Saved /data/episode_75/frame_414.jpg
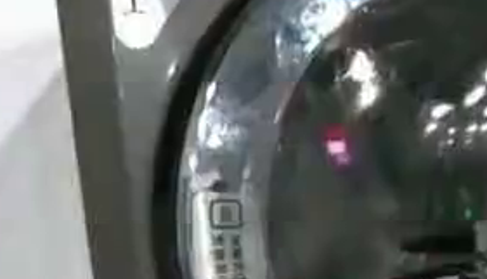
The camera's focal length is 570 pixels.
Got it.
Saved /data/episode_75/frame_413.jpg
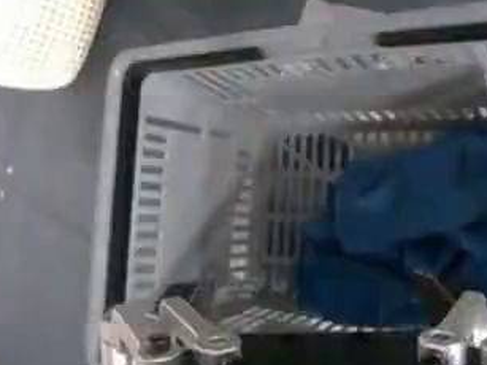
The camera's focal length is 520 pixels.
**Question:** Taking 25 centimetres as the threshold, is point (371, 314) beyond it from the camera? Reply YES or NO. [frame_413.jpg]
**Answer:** YES.

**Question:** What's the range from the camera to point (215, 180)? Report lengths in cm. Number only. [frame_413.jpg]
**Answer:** 43.6

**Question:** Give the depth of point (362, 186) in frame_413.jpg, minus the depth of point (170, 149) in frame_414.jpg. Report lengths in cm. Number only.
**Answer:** -10.5

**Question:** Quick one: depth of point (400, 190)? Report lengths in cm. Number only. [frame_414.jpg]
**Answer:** 53.5

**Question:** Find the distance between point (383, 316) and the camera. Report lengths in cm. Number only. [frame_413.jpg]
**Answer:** 39.7

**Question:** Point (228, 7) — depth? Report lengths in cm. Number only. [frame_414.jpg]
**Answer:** 51.8

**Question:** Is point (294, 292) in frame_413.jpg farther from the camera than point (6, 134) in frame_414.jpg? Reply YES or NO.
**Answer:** NO.

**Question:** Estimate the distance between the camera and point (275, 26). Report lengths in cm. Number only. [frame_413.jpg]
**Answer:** 48.5

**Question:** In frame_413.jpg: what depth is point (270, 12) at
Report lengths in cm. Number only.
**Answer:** 48.8

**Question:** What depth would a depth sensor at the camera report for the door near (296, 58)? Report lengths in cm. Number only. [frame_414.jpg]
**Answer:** 50.6

